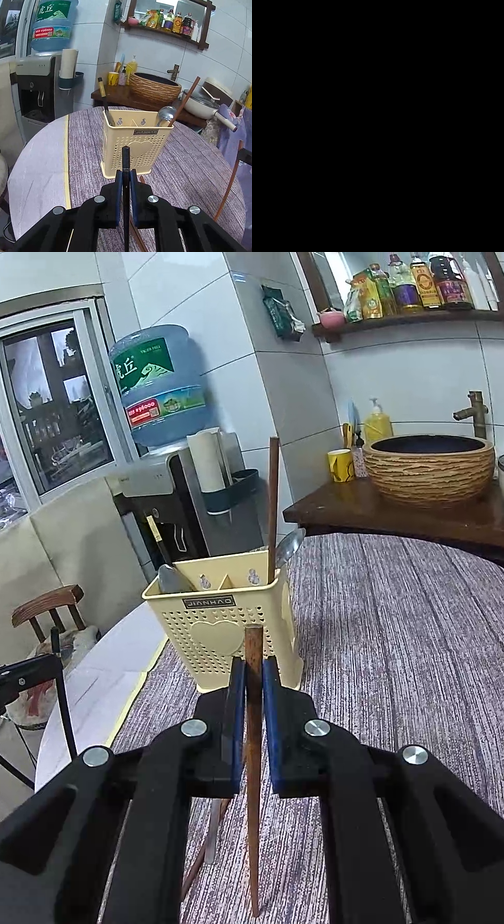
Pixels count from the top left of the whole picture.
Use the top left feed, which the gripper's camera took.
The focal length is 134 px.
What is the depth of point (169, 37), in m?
0.855
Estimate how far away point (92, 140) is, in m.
0.425
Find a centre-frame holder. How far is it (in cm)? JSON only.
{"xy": [136, 141], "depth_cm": 26.5}
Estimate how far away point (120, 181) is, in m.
0.101
